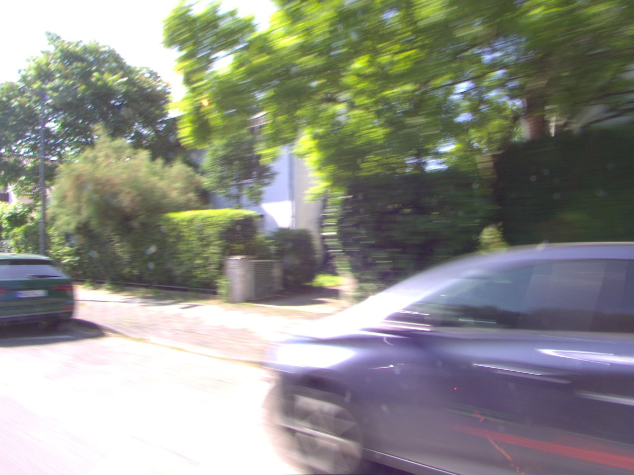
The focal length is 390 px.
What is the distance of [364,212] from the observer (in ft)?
24.3

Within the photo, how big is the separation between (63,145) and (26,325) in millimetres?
11967

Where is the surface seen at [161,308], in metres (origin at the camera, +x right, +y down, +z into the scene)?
(-3.62, 1.60, 9.17)

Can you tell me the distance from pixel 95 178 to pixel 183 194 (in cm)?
371

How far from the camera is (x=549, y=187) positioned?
5898mm

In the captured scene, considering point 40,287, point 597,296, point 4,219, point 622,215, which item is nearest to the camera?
point 597,296

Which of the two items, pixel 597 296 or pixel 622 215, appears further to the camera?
pixel 622 215

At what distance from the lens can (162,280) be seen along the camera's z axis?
11877mm

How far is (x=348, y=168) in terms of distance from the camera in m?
7.43

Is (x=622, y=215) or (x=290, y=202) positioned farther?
(x=290, y=202)

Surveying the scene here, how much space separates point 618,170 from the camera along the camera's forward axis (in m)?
5.43

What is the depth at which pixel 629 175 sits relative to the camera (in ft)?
17.7

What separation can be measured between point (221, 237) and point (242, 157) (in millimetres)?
3541

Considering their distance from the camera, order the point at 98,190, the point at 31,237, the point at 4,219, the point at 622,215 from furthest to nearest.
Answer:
1. the point at 4,219
2. the point at 31,237
3. the point at 98,190
4. the point at 622,215

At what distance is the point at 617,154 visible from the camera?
5469mm

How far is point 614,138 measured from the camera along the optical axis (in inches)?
218

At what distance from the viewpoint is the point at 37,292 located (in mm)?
7065

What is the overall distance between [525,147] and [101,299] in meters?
10.7

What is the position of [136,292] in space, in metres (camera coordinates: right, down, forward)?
(-5.38, 1.59, 11.76)

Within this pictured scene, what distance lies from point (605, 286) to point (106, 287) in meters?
14.0

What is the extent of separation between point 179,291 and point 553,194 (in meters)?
9.52

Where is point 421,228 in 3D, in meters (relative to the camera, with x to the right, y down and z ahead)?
(1.84, -0.15, 6.82)

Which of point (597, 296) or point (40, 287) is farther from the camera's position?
point (40, 287)
